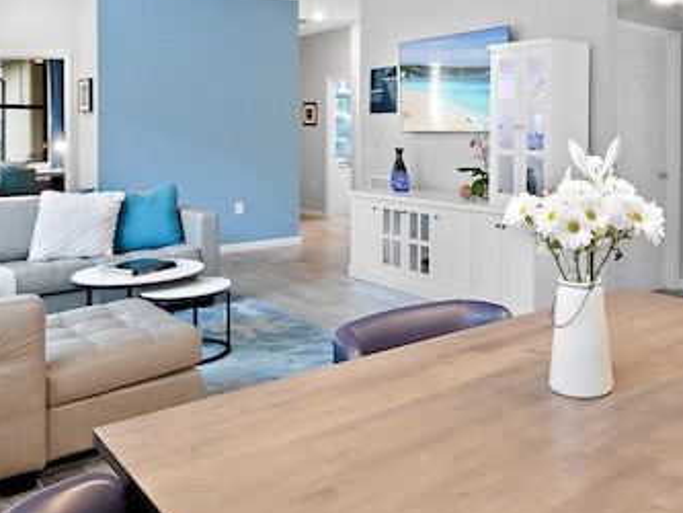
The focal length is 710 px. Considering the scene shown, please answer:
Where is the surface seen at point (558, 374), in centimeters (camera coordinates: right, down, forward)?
(44, 24, 142)

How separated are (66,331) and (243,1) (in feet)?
16.2

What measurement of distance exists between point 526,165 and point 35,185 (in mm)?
6448

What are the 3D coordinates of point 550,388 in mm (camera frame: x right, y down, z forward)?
(434, 272, 1453)

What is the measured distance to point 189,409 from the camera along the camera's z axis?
1459 mm

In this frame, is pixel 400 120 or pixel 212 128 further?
pixel 212 128

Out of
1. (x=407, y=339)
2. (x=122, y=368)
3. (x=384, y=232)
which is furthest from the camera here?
(x=384, y=232)

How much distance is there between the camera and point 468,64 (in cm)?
531

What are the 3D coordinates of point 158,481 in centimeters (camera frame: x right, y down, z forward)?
(-26, 33, 117)

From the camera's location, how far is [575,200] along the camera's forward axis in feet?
4.52

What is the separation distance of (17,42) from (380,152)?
373 centimetres

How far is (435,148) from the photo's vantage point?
591 centimetres

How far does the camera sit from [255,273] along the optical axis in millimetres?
6412

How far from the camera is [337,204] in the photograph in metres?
10.1

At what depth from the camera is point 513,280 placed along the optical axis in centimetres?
459

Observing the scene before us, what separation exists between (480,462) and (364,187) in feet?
19.2

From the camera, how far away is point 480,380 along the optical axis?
60.0 inches

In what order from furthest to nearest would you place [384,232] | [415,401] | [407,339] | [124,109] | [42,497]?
[124,109] > [384,232] > [407,339] > [415,401] > [42,497]

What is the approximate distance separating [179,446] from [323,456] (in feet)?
0.82

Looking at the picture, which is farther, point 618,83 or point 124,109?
point 124,109

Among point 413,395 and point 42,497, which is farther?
point 413,395

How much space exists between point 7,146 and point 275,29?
4.47 m

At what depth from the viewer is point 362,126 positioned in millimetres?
6806
